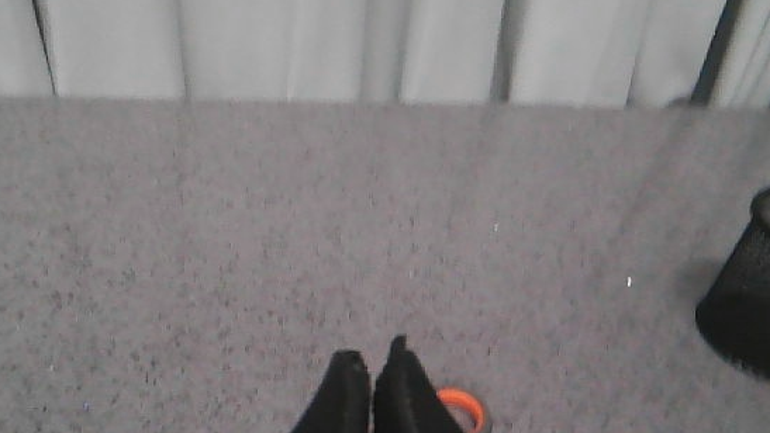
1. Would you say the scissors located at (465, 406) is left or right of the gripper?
right
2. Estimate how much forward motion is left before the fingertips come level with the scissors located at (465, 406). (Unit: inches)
8.6
